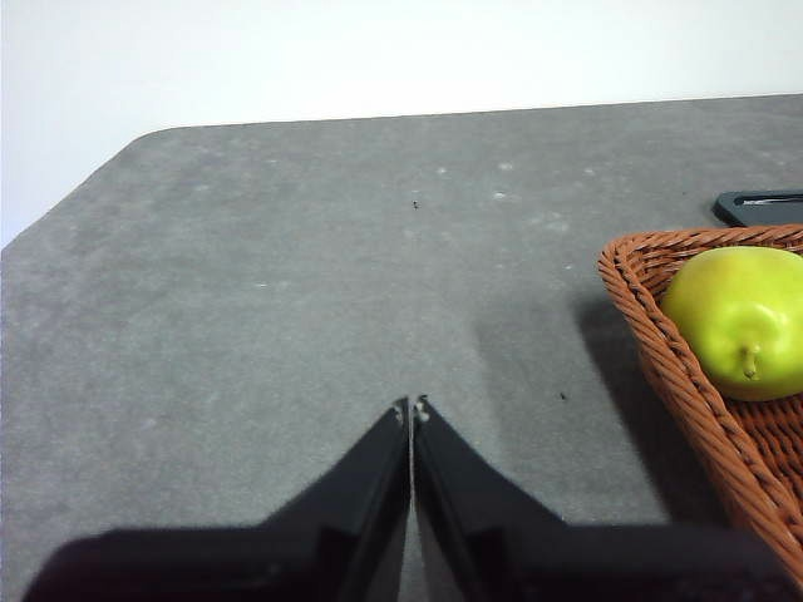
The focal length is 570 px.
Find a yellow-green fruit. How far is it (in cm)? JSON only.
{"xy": [740, 320], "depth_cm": 23.4}
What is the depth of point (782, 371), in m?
0.23
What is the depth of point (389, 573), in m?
0.10
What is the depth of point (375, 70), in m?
0.70
